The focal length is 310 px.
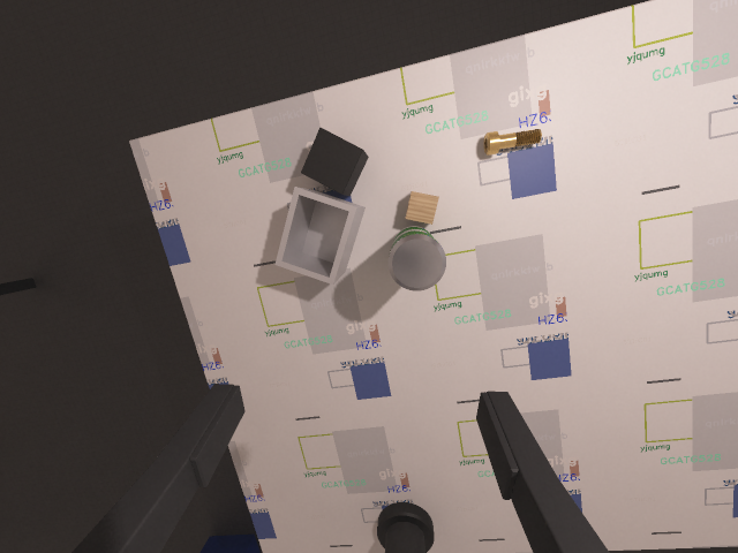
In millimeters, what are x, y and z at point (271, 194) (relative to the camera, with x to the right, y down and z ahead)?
(-130, -110, 420)

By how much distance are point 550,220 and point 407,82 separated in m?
0.24

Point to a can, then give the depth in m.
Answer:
[416,259], 0.283 m

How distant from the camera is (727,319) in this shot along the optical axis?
0.39 meters

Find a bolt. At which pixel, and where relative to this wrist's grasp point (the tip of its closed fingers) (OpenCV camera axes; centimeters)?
[510, 139], offset (16.4, -19.9, 24.6)

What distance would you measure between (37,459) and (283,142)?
2361 millimetres

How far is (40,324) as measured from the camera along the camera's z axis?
147.0 cm

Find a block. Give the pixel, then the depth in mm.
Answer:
(422, 207), 370 mm

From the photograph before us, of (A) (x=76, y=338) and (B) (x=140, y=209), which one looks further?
(A) (x=76, y=338)

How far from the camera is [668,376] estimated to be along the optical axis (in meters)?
0.41

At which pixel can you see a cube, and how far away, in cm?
(334,163), 35.0 cm

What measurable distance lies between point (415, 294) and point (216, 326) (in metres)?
0.30

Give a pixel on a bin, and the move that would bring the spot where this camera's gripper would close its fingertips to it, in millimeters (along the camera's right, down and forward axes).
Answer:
(318, 235), offset (-64, -99, 312)

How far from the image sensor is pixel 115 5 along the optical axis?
1.13m

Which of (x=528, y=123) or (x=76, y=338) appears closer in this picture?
(x=528, y=123)

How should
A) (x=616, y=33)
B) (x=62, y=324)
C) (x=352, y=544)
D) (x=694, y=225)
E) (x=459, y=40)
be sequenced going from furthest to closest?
(x=62, y=324) > (x=459, y=40) > (x=352, y=544) > (x=694, y=225) > (x=616, y=33)

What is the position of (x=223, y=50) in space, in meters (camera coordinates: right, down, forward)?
(-0.523, -0.813, 1.125)

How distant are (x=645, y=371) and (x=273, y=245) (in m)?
0.53

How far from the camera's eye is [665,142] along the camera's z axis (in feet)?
1.17

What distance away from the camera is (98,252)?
1356 millimetres

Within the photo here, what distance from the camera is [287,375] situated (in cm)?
47.6

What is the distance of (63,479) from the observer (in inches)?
65.72
